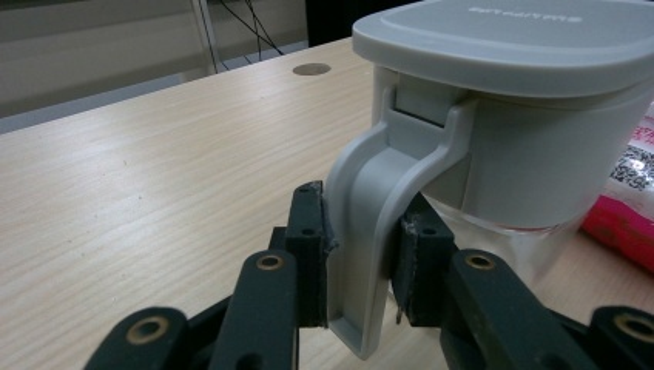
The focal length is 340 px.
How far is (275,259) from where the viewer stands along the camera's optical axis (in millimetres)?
68

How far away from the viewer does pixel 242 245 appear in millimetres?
186

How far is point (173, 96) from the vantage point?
1.245ft

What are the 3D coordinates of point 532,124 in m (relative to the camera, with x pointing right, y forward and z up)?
(0.041, 0.066, 0.012)

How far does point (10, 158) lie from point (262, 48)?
1513 millimetres

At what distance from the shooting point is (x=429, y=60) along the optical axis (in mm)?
65

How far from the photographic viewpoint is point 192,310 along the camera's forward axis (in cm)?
15.4

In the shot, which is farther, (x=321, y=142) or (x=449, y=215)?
(x=321, y=142)

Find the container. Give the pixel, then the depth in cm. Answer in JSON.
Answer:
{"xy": [532, 131], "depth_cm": 6.7}

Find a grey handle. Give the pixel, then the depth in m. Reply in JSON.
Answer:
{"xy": [361, 202], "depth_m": 0.077}

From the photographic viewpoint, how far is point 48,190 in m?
0.237

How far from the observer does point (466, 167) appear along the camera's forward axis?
7.7 centimetres

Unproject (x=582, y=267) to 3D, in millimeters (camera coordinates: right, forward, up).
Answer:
(127, 165, -41)

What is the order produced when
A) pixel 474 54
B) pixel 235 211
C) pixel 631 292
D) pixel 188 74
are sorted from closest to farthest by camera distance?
pixel 474 54 < pixel 631 292 < pixel 235 211 < pixel 188 74

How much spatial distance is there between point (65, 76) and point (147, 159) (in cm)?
144.6

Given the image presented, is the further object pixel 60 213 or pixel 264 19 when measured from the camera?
pixel 264 19

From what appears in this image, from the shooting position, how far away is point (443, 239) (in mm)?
69

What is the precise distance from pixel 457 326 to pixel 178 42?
167.2 centimetres

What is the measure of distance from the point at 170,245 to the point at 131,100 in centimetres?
26.2
